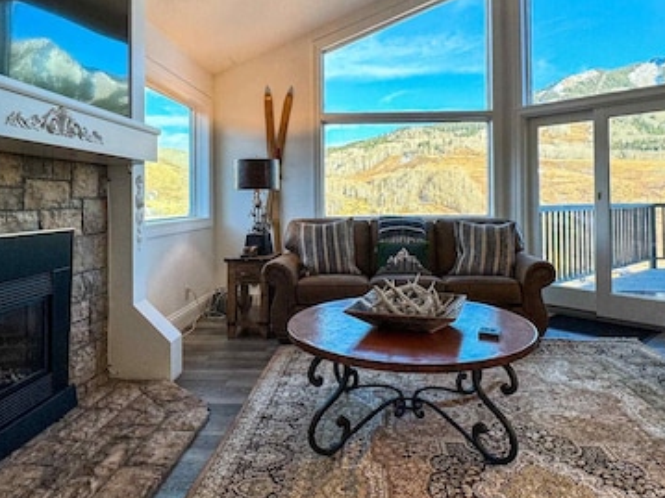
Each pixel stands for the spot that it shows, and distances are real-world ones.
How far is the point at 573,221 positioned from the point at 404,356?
3183 mm

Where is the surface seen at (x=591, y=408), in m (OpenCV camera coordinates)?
(1.27, 0.75, 2.35)

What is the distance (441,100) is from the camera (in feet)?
15.1

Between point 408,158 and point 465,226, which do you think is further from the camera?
point 408,158

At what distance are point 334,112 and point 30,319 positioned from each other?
11.0 feet

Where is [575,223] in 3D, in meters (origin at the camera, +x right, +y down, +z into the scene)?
(2.23, -0.27, 4.22)

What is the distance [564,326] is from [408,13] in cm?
333

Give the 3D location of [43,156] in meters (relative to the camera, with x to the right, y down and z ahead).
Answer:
(-1.35, -0.45, 2.18)

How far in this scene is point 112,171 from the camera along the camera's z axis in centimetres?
270

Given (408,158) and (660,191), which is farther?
(408,158)

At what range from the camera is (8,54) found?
1.64 m

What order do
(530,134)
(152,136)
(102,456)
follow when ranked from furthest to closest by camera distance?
1. (530,134)
2. (152,136)
3. (102,456)

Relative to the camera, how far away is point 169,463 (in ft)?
6.39

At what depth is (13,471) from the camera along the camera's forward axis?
193 cm

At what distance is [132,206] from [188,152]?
71.8 inches

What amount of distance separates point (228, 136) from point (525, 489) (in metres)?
4.09

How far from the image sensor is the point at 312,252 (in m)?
3.84

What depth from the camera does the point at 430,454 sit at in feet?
6.48

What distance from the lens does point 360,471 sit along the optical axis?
187 cm

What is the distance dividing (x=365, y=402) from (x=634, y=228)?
9.56ft

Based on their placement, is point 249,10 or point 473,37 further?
point 473,37

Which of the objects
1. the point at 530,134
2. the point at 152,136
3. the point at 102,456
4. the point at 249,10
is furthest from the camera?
the point at 530,134

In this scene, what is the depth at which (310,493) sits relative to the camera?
1743 millimetres
